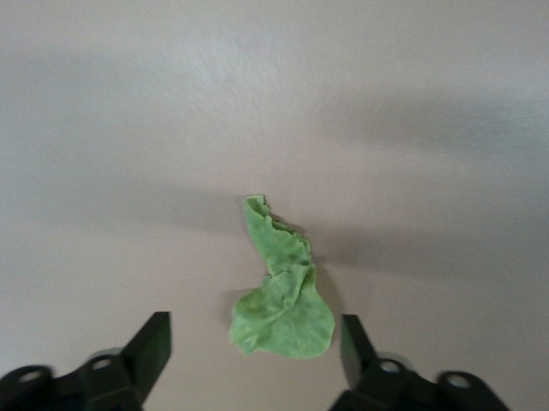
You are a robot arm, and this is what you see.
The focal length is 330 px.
| the wrinkled green lettuce leaf near (x=283, y=318) lateral position vs fingertips | 1.6 cm right |
